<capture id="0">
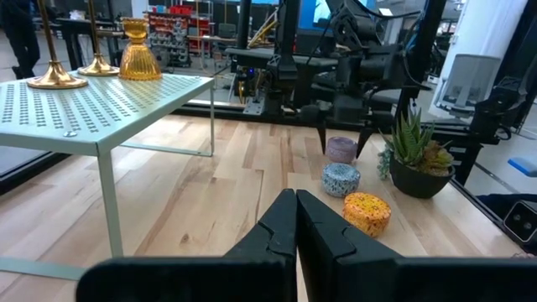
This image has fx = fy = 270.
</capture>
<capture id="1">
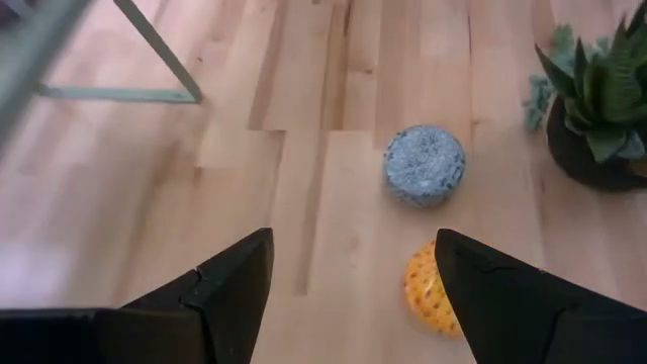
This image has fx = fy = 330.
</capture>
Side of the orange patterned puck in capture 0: right.
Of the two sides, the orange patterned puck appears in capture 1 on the right.
